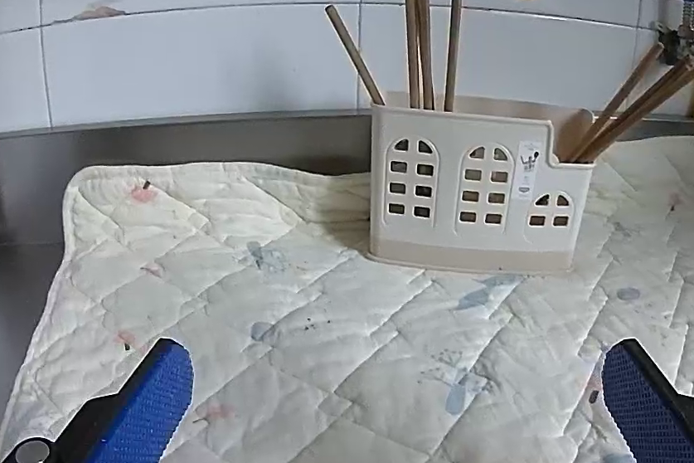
Does the width of the white utensil holder exceed 400 mm?

No.

How far does the camera sit from the wooden chopstick @ (376, 95) in millimeters? Tell me briefly.

Roughly 409 mm.

Between the white utensil holder @ (468, 188) and the wooden chopstick @ (376, 95), what's the distance in millimeters? Tell me briefly.

Somewhere around 108 mm.

